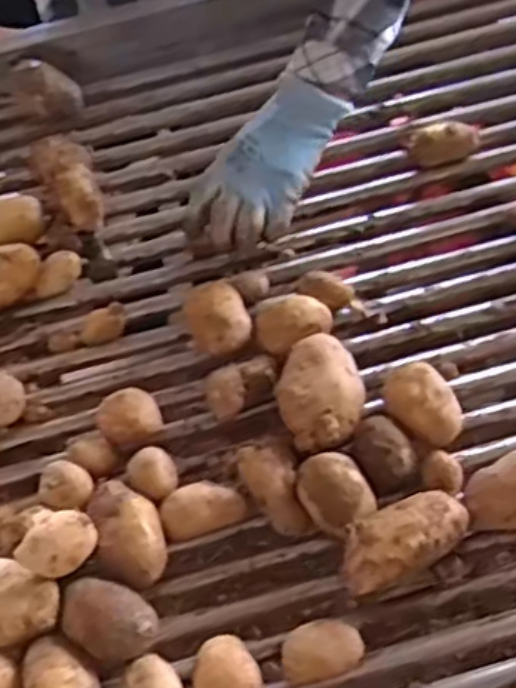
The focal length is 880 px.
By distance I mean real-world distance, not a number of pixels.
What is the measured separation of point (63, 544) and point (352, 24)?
496mm

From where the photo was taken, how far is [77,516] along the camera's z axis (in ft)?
2.062

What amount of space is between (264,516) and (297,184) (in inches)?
11.68

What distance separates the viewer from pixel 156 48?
1.034 m

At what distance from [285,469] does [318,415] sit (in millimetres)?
49

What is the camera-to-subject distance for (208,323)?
0.752 m

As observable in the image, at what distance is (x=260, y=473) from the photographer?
67.1 centimetres

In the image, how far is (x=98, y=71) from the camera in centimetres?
101.4

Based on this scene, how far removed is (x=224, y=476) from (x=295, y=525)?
7.5 cm

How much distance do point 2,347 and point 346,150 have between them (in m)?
0.420

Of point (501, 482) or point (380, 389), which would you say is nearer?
point (501, 482)

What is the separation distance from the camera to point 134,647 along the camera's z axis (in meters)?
0.596

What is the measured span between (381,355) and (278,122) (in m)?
0.223

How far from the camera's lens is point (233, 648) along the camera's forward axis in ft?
1.986

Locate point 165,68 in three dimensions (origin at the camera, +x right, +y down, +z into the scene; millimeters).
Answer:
(-111, -320, 1061)

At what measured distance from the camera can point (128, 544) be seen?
0.633 m

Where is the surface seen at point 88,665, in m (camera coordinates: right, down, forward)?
(-0.123, 0.232, 0.611)

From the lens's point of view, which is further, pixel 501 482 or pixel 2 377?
pixel 2 377

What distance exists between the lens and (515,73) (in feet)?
3.322

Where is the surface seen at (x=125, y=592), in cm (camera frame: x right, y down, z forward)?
(-9.5, 17.8, 60.8)
